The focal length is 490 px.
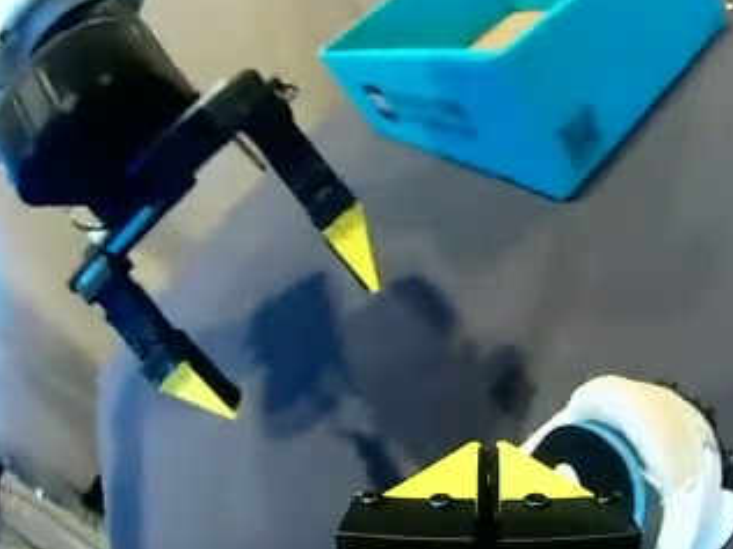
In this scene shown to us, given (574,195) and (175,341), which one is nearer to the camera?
(175,341)

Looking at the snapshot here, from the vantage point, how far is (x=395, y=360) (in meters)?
0.381

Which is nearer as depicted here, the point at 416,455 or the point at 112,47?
the point at 112,47

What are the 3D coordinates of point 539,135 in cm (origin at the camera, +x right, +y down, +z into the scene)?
(12.2, -10.2, 32.8)

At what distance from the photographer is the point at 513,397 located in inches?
11.59

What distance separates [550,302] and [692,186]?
0.456 feet

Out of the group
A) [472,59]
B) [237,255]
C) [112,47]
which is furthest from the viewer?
[237,255]

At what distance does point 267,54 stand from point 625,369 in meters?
1.584

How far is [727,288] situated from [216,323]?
22.45 inches

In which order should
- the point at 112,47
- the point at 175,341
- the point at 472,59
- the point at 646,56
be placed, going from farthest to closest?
the point at 646,56, the point at 472,59, the point at 175,341, the point at 112,47

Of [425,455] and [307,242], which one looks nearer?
[425,455]

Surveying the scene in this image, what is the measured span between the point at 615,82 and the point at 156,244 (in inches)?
69.22

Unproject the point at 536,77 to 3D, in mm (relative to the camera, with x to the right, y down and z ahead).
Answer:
(112, -137, 302)

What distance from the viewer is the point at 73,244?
5.511 feet

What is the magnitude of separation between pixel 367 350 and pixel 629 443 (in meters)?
0.283

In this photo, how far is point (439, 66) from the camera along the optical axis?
0.352 meters

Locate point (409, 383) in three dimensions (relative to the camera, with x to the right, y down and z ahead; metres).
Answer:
(0.030, 0.081, 0.358)

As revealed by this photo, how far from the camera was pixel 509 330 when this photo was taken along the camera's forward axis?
329 mm

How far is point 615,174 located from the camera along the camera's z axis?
348mm

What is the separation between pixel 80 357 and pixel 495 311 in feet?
6.792

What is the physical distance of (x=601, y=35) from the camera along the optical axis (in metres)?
0.309

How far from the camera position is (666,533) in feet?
0.398

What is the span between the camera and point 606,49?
31.6cm
